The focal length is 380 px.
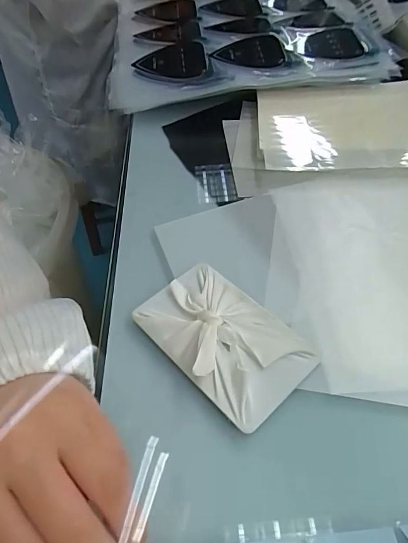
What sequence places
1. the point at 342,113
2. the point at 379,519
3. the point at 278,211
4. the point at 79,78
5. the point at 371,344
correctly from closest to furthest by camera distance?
the point at 379,519 → the point at 371,344 → the point at 278,211 → the point at 342,113 → the point at 79,78

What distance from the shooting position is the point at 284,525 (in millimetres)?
188

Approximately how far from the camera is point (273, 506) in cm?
19.4

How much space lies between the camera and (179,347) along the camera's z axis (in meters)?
0.247

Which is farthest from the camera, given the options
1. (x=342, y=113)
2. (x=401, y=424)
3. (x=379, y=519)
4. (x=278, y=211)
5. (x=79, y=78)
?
(x=79, y=78)

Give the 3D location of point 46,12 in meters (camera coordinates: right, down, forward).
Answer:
(-0.287, -0.473, 0.709)

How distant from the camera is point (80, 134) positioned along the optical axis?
93.9 cm

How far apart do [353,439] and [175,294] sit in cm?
14.3

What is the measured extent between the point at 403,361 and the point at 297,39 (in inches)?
15.17

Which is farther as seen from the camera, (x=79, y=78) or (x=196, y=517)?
(x=79, y=78)

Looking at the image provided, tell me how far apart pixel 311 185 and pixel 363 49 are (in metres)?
0.203

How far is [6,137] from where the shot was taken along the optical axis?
72.5cm

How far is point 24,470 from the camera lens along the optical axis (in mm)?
157

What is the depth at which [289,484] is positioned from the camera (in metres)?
0.199

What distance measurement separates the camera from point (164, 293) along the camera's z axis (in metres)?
0.280

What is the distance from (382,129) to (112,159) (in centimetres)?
69.6

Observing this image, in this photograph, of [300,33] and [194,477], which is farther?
[300,33]

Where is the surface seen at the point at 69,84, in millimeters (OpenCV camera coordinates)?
(-301, -420, 871)

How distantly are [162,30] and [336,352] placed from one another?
17.70 inches

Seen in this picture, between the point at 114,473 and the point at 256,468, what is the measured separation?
0.252ft

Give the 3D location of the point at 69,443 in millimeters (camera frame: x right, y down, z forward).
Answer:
(-60, 76, 171)

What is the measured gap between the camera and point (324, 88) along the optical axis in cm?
42.2

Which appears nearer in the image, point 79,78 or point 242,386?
point 242,386
